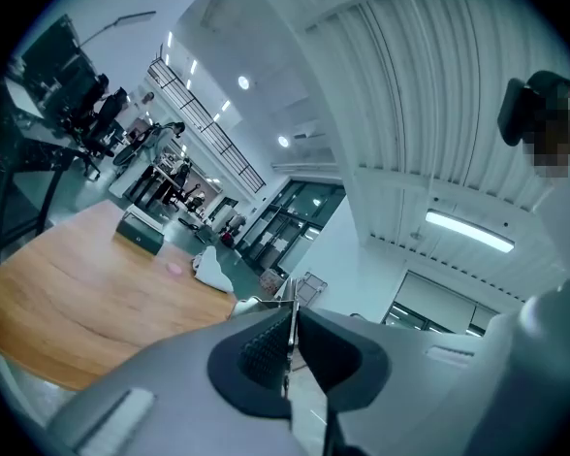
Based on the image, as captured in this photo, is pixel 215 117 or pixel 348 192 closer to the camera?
pixel 348 192

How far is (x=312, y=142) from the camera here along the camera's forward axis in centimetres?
509.1

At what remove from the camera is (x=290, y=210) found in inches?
229.45

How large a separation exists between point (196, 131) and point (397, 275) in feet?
25.546

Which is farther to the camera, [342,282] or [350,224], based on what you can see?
[350,224]

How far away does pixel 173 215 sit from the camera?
131.28 inches

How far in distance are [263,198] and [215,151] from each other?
9.499 ft

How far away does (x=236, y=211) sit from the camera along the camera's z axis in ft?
22.759

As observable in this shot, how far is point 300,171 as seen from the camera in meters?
6.329

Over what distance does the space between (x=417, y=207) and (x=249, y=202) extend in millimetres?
6689

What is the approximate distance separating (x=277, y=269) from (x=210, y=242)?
224.5 centimetres

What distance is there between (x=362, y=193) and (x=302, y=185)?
444.9 cm

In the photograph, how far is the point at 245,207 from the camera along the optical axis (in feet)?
23.222

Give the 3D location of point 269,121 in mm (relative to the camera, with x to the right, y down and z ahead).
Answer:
(-685, -4611, 5605)

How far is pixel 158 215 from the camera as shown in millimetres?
2463

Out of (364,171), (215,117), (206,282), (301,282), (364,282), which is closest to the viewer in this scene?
(206,282)

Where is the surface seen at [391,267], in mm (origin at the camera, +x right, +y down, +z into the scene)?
(2208, 805, 2557)

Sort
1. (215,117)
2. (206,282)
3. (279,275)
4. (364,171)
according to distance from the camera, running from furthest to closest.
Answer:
1. (215,117)
2. (279,275)
3. (364,171)
4. (206,282)

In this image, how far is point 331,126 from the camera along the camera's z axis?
4.666ft

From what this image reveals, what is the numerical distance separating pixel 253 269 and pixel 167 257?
4427 mm

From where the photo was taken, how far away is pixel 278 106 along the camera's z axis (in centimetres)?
467.3

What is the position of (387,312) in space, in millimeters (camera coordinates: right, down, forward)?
(1942, 1611, 2166)
